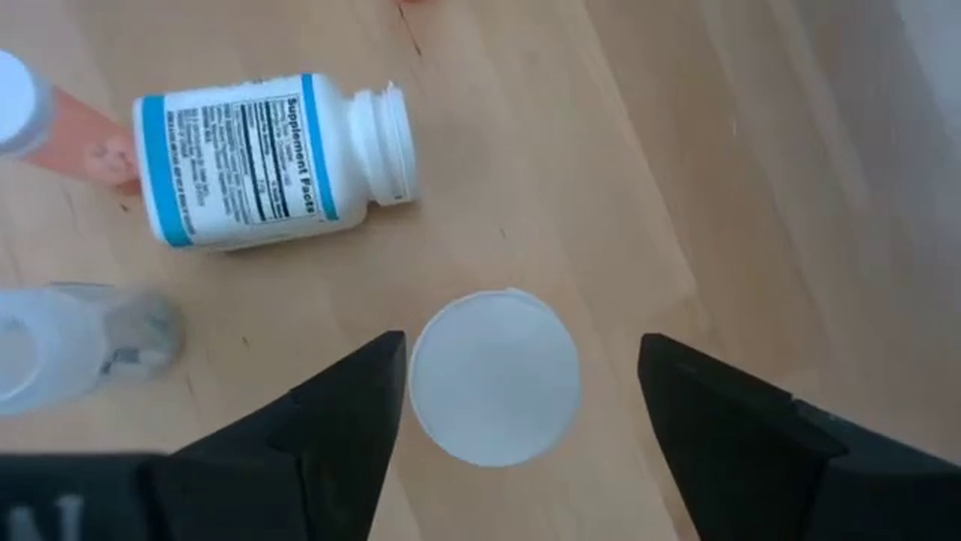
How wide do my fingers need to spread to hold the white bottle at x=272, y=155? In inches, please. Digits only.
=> 1.9
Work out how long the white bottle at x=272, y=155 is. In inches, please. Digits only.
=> 3.2
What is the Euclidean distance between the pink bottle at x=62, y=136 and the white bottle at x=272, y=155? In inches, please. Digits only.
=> 2.1
